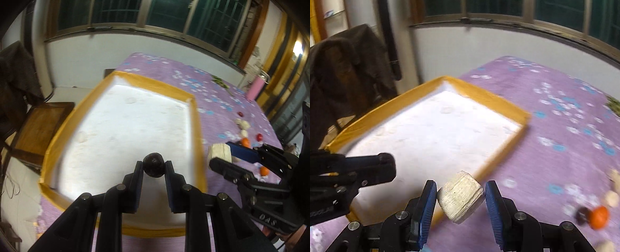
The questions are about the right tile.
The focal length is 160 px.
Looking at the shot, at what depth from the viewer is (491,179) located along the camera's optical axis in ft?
0.726

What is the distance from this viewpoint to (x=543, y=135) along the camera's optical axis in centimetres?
28.8

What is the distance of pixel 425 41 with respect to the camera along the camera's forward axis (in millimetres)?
1672

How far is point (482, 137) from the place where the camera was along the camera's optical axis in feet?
0.927

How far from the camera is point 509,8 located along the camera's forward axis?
3.788 feet

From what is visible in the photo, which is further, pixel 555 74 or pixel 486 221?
pixel 555 74

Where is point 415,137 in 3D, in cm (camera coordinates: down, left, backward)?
(1.9, 8.9, -28.2)

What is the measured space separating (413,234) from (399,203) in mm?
155

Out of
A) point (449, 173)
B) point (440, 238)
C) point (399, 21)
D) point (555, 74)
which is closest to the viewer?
point (440, 238)

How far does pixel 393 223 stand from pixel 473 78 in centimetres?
44.5

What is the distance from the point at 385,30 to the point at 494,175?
176.1 cm

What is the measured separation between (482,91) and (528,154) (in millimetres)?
155

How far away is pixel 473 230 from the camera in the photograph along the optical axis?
16.5 centimetres

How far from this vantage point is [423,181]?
0.709 feet

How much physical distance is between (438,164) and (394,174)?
92 mm

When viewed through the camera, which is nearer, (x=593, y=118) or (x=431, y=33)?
(x=593, y=118)

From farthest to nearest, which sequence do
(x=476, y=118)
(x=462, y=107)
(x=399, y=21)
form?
(x=399, y=21)
(x=462, y=107)
(x=476, y=118)

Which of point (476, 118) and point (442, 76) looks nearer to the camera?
point (476, 118)

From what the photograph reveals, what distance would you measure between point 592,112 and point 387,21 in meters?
1.785

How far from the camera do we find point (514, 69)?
0.515 m

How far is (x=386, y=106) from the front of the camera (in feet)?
0.970

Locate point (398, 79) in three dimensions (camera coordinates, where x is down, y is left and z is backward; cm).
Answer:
(-54.3, 75.0, -169.7)

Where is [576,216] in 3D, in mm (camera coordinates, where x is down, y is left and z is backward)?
(117, -154, -154)
